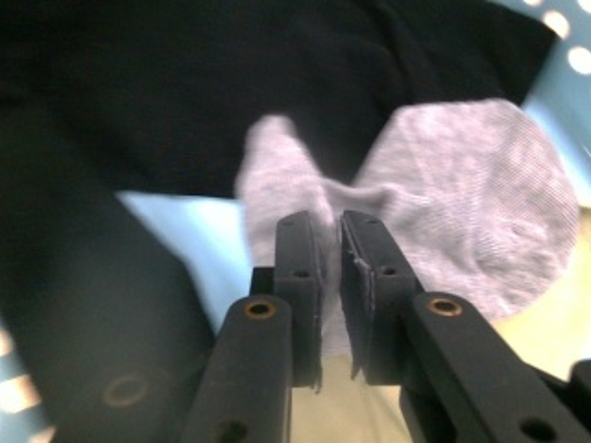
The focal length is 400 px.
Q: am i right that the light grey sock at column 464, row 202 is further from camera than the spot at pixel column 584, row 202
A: No.
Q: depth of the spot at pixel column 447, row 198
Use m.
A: 0.119 m.
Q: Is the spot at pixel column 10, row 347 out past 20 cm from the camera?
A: No.
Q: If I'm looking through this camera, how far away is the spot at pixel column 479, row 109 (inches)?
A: 5.1 in.
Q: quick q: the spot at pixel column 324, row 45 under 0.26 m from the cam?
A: Yes.
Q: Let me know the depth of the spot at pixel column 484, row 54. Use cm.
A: 14.1 cm.
